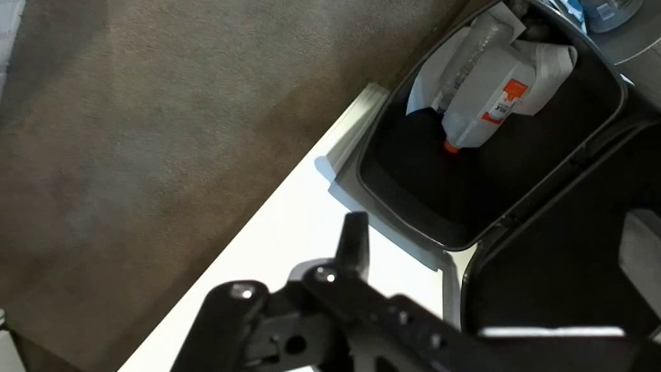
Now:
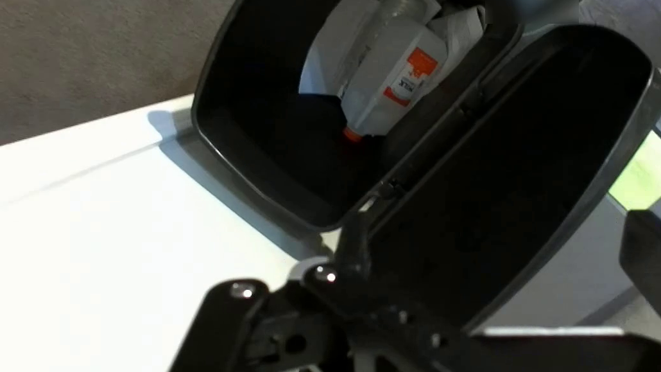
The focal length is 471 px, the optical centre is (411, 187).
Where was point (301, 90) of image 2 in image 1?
[407, 113]
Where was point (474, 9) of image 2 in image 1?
[565, 48]
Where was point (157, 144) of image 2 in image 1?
[326, 188]
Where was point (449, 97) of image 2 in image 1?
[555, 147]
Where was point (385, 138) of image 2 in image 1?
[480, 150]
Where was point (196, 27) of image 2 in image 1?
[301, 45]
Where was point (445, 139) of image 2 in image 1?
[555, 184]
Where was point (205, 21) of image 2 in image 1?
[308, 40]
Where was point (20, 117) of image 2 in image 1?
[153, 125]
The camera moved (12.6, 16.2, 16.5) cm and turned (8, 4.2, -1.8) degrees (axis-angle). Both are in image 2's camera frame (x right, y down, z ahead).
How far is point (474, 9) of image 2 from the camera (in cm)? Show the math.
Match in image 1: (565, 48)
Lens distortion: small
With the camera's turn undone = (565, 48) rotated by (-8, -4.2, 1.8) degrees = (527, 123)
Parallax in y = 123 - 9 = 114 px
Pixels from centre = 123 - 187 = -64 px
Depth = (focal length × move down - pixels from centre × move ahead) / parallax = (471 × 16.2 - (-64) × 16.5) / 114 = (7630.2 - (-1056)) / 114 = 8686.2 / 114 = 76.2 cm
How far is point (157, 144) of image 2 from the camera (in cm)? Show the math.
Match in image 1: (326, 188)
Lens distortion: small
With the camera's turn undone = (326, 188) rotated by (-8, -4.2, 1.8) degrees = (288, 251)
Parallax in x = 288 - 157 = 131 px
Pixels from centre = 288 - 411 = -123 px
Depth = (focal length × move right - pixels from centre × move ahead) / parallax = (471 × 12.6 - (-123) × 16.5) / 131 = (5934.6 - (-2029.5)) / 131 = 7964.1 / 131 = 60.8 cm
